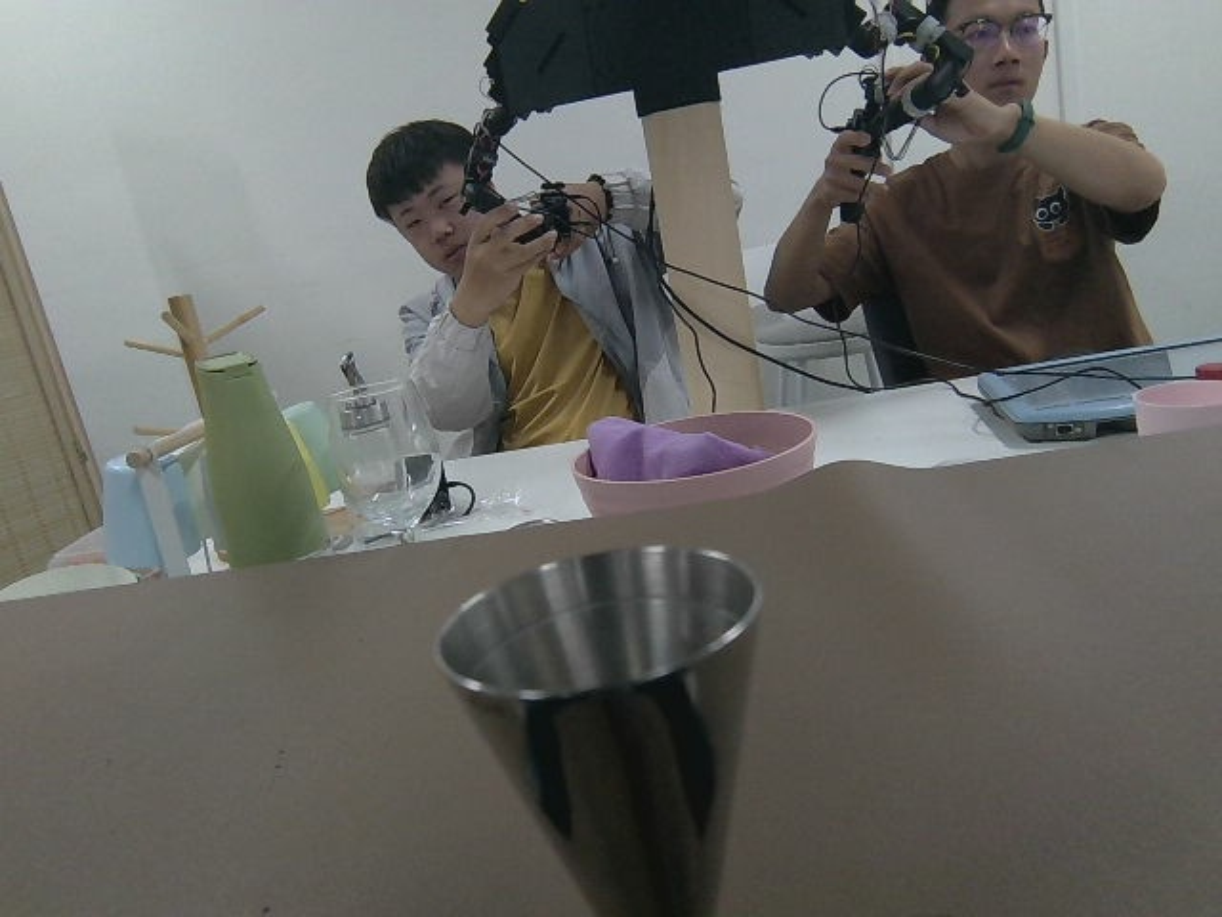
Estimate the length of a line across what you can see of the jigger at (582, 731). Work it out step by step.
True span ≈ 4.8 cm
Endpoints: (563, 858), (609, 552)
Apparent span = √((609 - 563)² + (858 - 552)²) = 309 px
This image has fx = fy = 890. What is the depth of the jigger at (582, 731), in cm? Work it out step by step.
Distance = focal length · true span / apparent span = 890 · 4.8 / 309 = 13.8 cm
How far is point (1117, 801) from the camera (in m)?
0.234
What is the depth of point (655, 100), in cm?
104.5
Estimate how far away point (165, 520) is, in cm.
71.0
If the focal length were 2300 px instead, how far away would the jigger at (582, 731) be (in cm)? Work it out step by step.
Distance = focal length · true span / apparent span = 2300 · 4.8 / 309 = 35.7 cm
